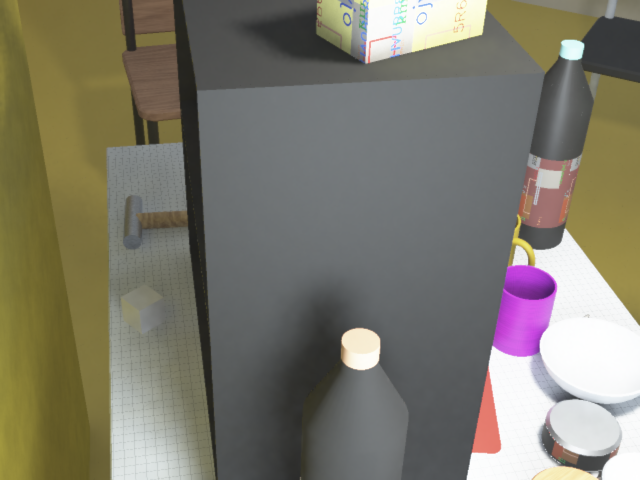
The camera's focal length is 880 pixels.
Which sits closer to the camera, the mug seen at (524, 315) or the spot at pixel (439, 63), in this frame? spot at pixel (439, 63)
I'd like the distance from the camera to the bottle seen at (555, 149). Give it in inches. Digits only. 48.6
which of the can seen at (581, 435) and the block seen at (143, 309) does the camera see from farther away block
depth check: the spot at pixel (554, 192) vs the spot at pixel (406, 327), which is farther spot at pixel (554, 192)
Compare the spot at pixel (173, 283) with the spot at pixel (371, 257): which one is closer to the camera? spot at pixel (371, 257)
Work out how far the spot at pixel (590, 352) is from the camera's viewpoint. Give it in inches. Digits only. 44.7
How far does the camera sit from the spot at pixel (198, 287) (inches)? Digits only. 48.2
